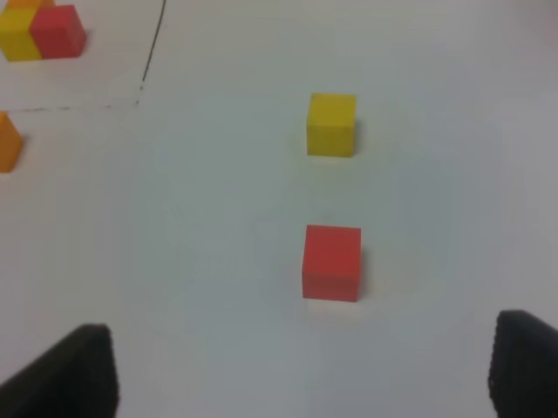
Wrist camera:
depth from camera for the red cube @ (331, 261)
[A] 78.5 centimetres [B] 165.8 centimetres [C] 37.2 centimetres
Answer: C
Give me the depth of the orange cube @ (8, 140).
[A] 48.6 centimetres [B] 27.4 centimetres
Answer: A
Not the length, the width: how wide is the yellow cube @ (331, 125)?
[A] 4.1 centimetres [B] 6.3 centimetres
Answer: A
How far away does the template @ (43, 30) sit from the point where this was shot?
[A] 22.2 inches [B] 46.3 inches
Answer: A
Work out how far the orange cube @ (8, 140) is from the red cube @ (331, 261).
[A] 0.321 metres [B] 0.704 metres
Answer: A
